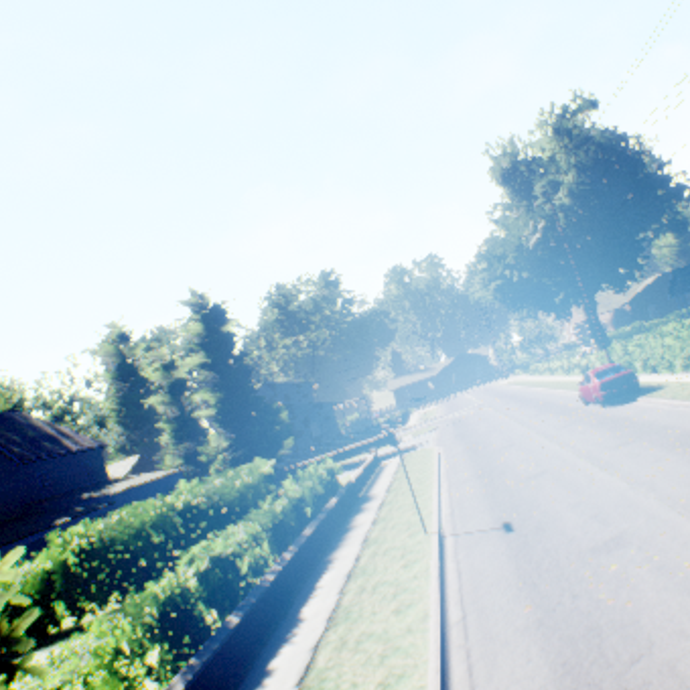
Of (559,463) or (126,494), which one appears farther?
(126,494)

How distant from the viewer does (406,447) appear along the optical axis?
42038 millimetres

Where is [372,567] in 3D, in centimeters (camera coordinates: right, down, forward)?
(73, 490, 1486)

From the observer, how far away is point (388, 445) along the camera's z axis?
50.3 metres

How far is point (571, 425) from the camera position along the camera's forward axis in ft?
84.4

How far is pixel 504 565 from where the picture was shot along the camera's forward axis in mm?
11766

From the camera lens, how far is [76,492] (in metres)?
43.9

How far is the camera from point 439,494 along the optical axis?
21.1 metres

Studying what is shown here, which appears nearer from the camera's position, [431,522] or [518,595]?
[518,595]

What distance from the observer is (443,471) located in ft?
85.7

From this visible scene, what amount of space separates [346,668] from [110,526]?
46.3 ft

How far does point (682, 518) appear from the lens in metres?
10.4

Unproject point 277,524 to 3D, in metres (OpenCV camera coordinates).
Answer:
(-1.65, 4.77, 18.29)

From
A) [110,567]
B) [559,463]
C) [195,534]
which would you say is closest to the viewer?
[559,463]

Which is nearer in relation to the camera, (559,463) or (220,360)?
(559,463)

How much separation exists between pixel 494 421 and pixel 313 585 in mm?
25699

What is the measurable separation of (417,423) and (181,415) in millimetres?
23408

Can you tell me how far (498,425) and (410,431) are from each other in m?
21.7

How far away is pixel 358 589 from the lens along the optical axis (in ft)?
44.4

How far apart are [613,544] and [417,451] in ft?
86.2

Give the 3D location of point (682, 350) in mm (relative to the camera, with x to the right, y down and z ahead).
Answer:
(15277, 232, 27328)

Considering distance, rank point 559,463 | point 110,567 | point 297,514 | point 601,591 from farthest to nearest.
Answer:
point 110,567
point 297,514
point 559,463
point 601,591

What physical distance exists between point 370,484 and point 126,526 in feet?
35.4
